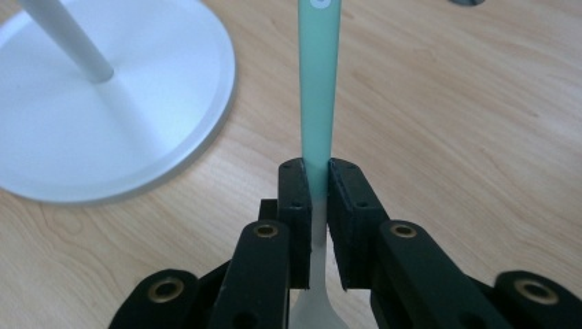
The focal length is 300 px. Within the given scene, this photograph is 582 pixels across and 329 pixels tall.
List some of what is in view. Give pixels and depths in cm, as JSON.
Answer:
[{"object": "pale green utensil", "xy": [319, 82], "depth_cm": 8.3}]

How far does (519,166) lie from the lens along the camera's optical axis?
22.1 cm

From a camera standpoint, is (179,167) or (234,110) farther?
(234,110)

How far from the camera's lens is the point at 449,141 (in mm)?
228

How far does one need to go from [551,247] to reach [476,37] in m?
0.185

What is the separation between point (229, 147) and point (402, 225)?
16.8 cm

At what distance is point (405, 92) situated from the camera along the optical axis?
24.4 centimetres

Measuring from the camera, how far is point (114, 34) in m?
0.248

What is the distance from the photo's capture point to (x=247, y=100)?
0.237 metres

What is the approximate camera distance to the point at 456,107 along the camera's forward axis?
239 mm

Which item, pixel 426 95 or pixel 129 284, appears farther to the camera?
pixel 426 95

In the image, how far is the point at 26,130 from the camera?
0.214m

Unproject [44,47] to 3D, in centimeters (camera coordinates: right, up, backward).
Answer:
(-20.0, 9.7, -24.1)

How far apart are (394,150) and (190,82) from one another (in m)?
0.165

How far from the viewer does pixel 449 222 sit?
20.4cm

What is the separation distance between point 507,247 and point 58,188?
0.305 meters

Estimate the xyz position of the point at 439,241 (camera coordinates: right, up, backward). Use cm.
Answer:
(10.1, -5.2, -19.9)

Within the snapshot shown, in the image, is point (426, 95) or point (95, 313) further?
point (426, 95)
